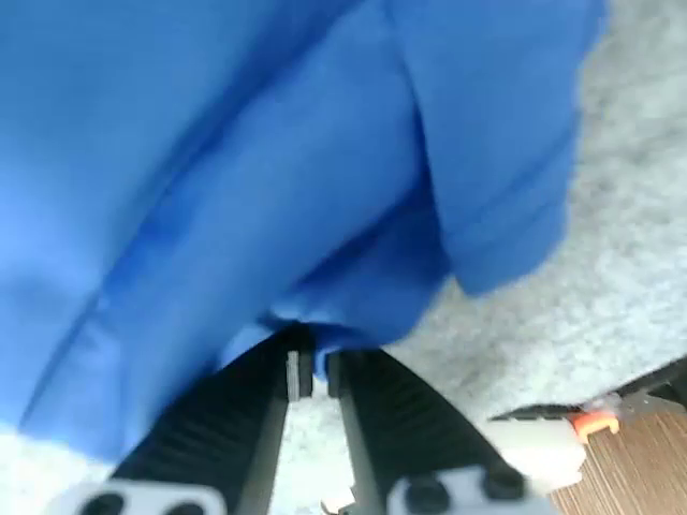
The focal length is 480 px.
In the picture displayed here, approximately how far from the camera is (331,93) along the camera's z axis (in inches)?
3.28

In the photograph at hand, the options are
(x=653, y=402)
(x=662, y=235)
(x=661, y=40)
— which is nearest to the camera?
(x=661, y=40)

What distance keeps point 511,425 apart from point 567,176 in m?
0.134

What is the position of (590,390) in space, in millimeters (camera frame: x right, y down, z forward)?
(104, 55, 203)

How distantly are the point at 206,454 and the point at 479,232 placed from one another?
71 mm

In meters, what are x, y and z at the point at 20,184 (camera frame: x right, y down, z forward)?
(-0.055, -0.013, 0.084)

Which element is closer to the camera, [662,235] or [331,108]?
[331,108]

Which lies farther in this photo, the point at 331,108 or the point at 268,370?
the point at 268,370

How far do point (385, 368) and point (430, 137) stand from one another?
0.053 m

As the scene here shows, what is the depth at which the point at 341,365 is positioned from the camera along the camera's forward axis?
0.117 m

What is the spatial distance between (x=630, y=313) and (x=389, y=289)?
9.6cm

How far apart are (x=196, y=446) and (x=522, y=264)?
82 millimetres

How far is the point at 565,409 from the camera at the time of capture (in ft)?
0.696

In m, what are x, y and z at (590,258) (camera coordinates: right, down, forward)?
(0.069, 0.000, 0.135)

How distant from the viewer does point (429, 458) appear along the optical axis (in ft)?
0.277

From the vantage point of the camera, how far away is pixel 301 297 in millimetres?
117

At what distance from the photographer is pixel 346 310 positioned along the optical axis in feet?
0.396

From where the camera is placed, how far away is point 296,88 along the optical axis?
8.2cm

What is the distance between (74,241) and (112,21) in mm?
42

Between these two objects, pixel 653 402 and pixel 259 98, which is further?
pixel 653 402

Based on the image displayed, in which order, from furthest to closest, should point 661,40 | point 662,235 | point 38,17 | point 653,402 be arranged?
point 653,402 → point 662,235 → point 661,40 → point 38,17

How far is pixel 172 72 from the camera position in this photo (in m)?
0.076

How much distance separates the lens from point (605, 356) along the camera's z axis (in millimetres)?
183
